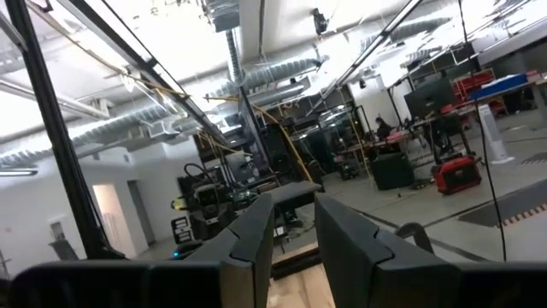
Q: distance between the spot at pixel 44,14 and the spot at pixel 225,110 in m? 3.07
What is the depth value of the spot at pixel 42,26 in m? 2.59
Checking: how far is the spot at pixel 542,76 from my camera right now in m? 4.54
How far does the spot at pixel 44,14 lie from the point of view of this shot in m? 2.41
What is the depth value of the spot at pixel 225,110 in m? 5.24
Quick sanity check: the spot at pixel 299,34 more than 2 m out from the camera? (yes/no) yes
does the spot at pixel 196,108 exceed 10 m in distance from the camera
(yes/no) no
